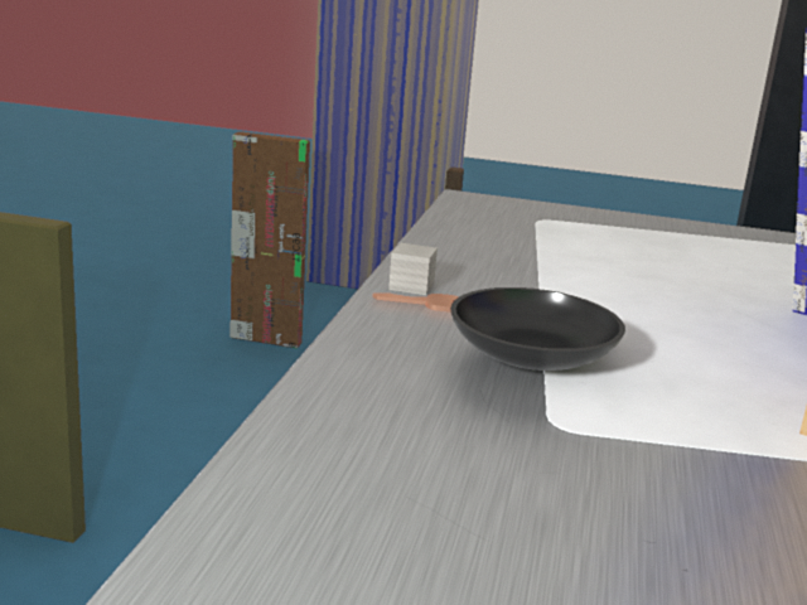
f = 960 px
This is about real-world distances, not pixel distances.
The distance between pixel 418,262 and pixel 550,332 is 10.1 cm.
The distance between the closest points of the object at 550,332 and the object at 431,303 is 3.0 cm.
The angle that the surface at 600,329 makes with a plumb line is 40°.
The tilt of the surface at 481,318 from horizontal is 42°.
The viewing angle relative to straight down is 70°.
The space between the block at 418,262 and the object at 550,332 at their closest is 5.6 cm.
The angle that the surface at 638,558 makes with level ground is 0°.
